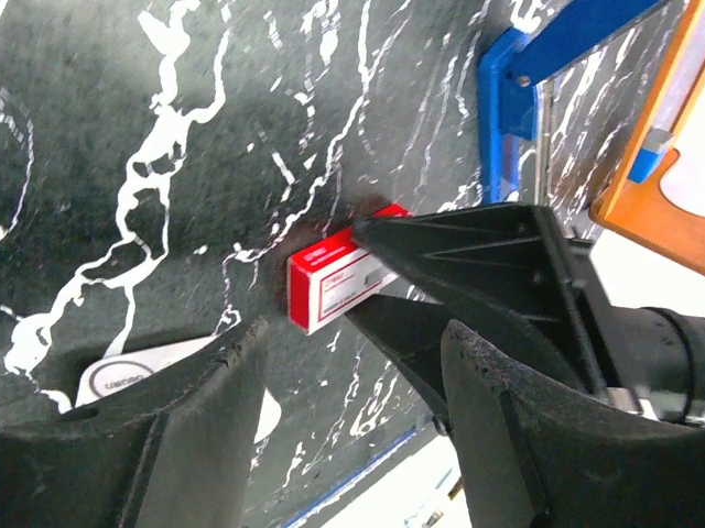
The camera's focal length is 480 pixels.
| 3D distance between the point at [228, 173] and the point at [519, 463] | 12.4 centimetres |
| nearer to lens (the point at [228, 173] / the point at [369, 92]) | The point at [228, 173] |
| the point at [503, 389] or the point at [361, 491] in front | The point at [503, 389] |
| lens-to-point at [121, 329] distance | 16.0 centimetres |
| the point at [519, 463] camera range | 7.3 centimetres |
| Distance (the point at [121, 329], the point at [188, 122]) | 7.3 centimetres |
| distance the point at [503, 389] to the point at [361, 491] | 45.1 centimetres |
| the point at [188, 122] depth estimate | 13.8 centimetres |
